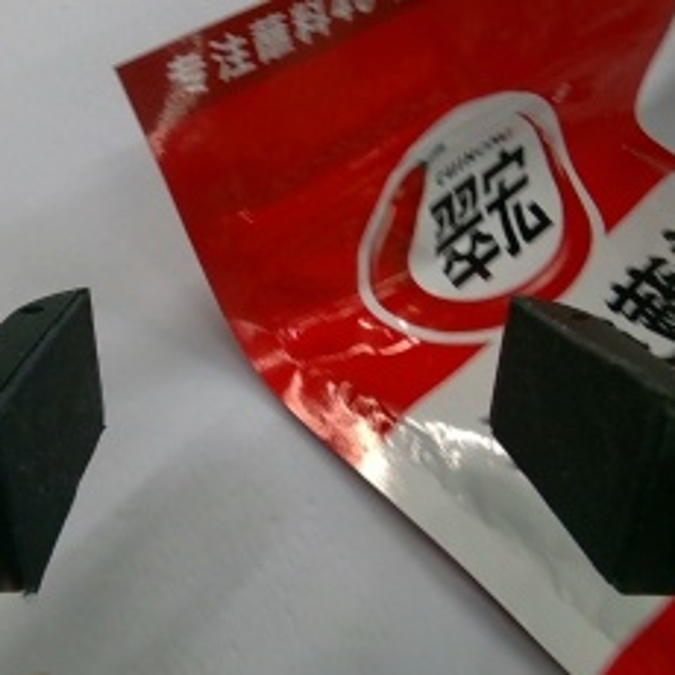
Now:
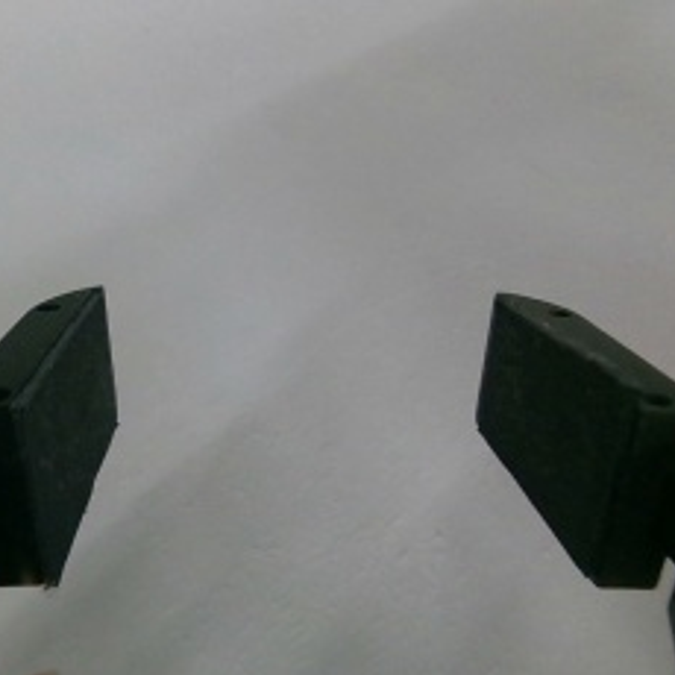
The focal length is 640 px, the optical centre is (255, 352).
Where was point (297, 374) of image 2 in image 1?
[182, 342]
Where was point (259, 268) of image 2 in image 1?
[154, 238]
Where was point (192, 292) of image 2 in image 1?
[82, 262]
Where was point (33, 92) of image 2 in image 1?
out of view
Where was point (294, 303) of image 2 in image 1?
[187, 272]
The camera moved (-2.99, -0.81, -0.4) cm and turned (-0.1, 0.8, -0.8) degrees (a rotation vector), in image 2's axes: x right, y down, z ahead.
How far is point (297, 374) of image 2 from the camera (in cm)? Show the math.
Match in image 1: (182, 342)
Lens distortion: small
Without the rotation = (182, 342) rotated by (0.1, -0.8, 0.8) degrees = (173, 340)
Parallax in x = 173 − 297 = -124 px
Pixels from centre = 173 − 255 = -82 px
Depth = (focal length × move right − pixels from centre × move ahead) / parallax = (640 × (-2.99) − (-82) × (-0.4)) / (-124) = (-1913.6 − 32.8) / (-124) = -1946.4 / (-124) = 15.7 cm
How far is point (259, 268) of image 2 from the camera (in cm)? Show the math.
Match in image 1: (154, 238)
Lens distortion: small
Without the rotation = (154, 238) rotated by (0.1, -0.8, 0.8) degrees = (146, 235)
Parallax in x = 146 − 259 = -113 px
Pixels from centre = 146 − 255 = -109 px
Depth = (focal length × move right − pixels from centre × move ahead) / parallax = (640 × (-2.99) − (-109) × (-0.4)) / (-113) = (-1913.6 − 43.6) / (-113) = -1957.2 / (-113) = 17.3 cm
